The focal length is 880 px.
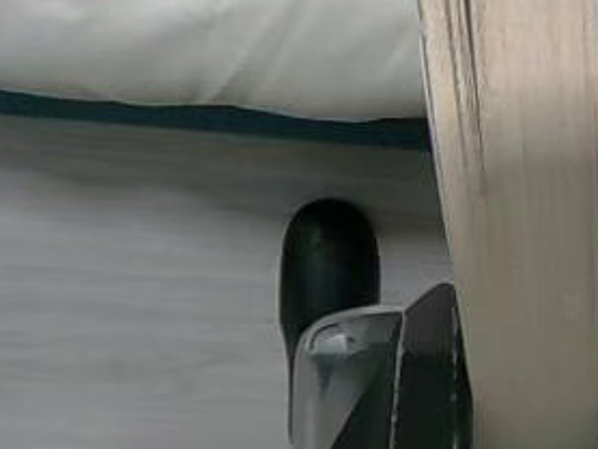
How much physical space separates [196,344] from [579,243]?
26.56 inches

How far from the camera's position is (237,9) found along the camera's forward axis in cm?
26.5

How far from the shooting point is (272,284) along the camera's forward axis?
2.372 ft

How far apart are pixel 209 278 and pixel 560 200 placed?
664mm

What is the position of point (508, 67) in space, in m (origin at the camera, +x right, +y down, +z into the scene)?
(0.018, -0.013, 0.073)

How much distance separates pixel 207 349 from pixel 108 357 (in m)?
0.08

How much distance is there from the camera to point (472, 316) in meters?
0.07

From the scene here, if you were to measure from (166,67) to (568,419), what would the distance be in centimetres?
22.9

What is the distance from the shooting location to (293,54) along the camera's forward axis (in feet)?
0.90

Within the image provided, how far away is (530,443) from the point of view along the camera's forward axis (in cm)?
7.4

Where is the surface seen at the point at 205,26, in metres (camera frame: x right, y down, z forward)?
(-0.027, -0.059, 0.269)

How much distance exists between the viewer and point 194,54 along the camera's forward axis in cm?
27.7

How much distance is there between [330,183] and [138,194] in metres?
0.15

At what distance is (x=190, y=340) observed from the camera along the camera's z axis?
731mm

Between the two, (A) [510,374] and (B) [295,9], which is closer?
(A) [510,374]

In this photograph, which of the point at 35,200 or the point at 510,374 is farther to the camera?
the point at 35,200

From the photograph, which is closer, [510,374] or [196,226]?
[510,374]

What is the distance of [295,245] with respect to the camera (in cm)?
65.7

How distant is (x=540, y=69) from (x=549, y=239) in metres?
0.01

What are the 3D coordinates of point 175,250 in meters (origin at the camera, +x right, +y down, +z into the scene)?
(-0.095, 0.020, 0.727)

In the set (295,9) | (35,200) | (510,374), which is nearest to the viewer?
(510,374)

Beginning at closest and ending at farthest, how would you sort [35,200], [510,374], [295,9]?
[510,374] → [295,9] → [35,200]

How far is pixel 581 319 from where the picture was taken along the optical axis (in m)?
0.07
